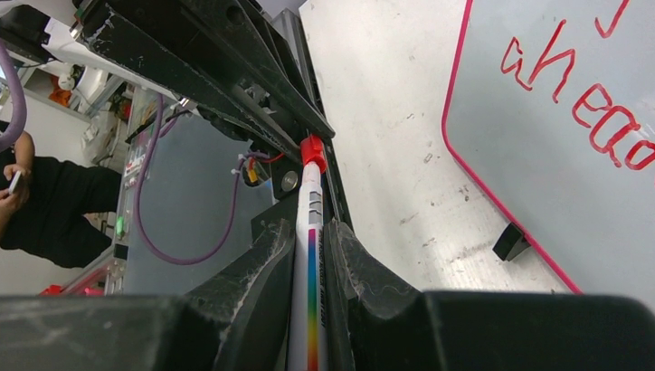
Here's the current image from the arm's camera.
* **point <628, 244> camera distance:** 22.0 centimeters
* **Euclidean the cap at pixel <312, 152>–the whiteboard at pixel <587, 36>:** 16.2 centimeters
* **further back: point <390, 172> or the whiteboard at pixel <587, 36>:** point <390, 172>
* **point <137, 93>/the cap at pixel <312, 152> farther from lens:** point <137, 93>
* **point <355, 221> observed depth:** 44.5 centimeters
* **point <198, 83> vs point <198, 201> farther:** point <198, 201>
